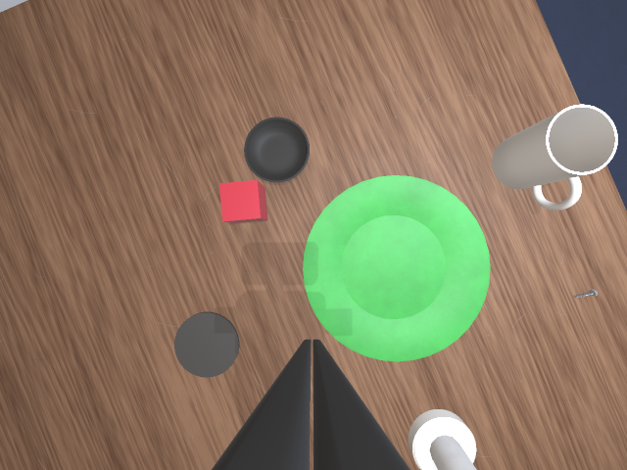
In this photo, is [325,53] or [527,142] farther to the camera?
[325,53]

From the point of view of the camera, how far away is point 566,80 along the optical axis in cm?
38.6

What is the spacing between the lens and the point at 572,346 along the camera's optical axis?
38.5 centimetres

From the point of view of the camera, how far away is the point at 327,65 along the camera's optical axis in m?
0.393

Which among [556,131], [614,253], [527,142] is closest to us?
[527,142]

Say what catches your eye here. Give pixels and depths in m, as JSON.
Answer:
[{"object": "bolt", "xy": [591, 292], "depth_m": 0.379}, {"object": "cube", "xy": [243, 202], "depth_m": 0.344}, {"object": "bowl", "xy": [276, 150], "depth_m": 0.390}, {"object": "plate", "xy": [396, 268], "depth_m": 0.386}, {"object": "mug", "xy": [570, 146], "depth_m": 0.345}, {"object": "coaster", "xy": [207, 344], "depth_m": 0.391}]

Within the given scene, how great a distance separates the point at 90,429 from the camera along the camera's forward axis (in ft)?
1.305

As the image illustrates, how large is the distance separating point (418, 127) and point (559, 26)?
1486 millimetres

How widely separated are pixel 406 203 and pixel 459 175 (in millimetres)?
93

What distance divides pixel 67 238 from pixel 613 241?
32.06 inches

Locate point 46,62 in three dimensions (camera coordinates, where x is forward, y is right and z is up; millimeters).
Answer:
(401, -407, 264)

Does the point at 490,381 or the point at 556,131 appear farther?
the point at 490,381

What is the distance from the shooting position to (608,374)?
0.384 meters

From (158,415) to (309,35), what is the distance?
0.615 m

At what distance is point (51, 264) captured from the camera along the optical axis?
0.400 meters

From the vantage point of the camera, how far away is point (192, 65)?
397 millimetres

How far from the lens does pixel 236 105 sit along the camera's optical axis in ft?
1.297

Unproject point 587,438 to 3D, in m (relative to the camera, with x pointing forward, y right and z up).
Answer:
(0.384, 0.401, -0.297)
